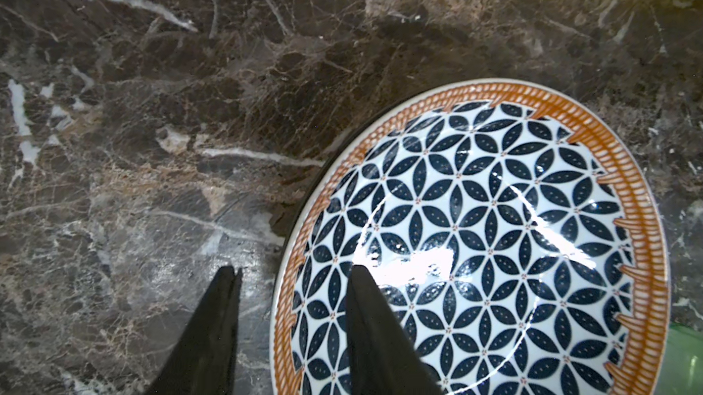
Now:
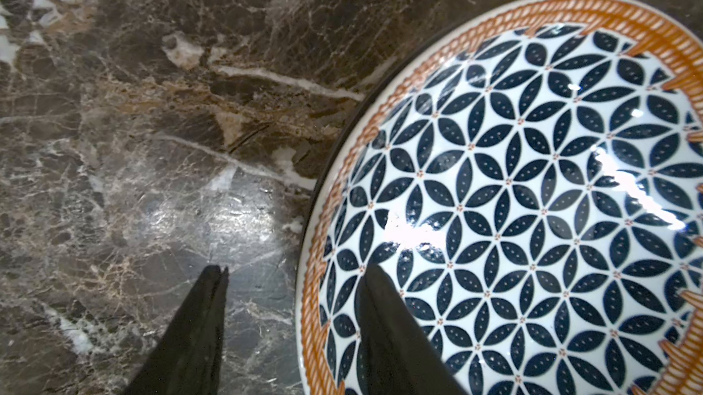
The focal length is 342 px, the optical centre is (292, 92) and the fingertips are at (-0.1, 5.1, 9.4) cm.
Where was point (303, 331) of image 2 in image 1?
[277, 376]
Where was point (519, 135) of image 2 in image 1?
[459, 187]
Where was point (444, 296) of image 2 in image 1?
[409, 335]
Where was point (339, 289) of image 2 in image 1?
[312, 336]
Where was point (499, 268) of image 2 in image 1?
[456, 306]
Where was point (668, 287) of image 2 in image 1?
[606, 312]
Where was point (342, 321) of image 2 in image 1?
[317, 364]
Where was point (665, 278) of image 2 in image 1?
[603, 304]
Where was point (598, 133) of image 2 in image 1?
[527, 179]
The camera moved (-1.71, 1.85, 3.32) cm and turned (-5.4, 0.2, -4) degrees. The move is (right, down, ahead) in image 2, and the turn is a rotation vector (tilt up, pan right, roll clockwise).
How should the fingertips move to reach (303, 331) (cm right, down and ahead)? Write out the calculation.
In image 1: (277, 376)
Lens distortion: small
Without the rotation = (277, 376) rotated by (5.4, -0.2, 4) degrees = (260, 324)
Parallax in x = 260 - 303 = -43 px
Pixels from centre = 260 - 292 = -32 px
Depth = (focal length · move right - pixels from centre · move ahead) / parallax = (342 · (-1.71) - (-32) · 3.32) / (-43) = (-584.82 - (-106.24)) / (-43) = -478.58 / (-43) = 11.1 cm
Right of the camera ≈ 0.4 cm
Down from the camera ≈ 7.3 cm
From the fingertips = (right, down, depth) - fingertips = (0.4, 7.3, 11.1) - (-0.1, 5.1, 9.4) = (0.5, 2.2, 1.7) cm
Between the fingers? no
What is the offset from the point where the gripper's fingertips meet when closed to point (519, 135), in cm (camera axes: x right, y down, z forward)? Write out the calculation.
In image 1: (459, 187)
Lens distortion: small
Without the rotation = (459, 187) rotated by (5.4, -0.2, 4) degrees = (448, 164)
Parallax in x = 448 - 519 = -71 px
Pixels from centre = 448 - 292 = 156 px
Depth = (focal length · move right - pixels from centre · move ahead) / parallax = (342 · (-1.71) - 156 · 3.32) / (-71) = (-584.82 - 517.92) / (-71) = -1102.74 / (-71) = 15.5 cm
Right of the camera = (x - centre x) · depth / focal length = (519 - 292) · 15.5 / 342 = 10.3 cm
Down from the camera = (y - centre y) · depth / focal length = (135 - 92) · 15.5 / 342 = 1.9 cm
From the fingertips = (right, down, depth) - fingertips = (10.3, 1.9, 15.5) - (-0.1, 5.1, 9.4) = (10.4, -3.2, 6.1) cm
Between the fingers? no
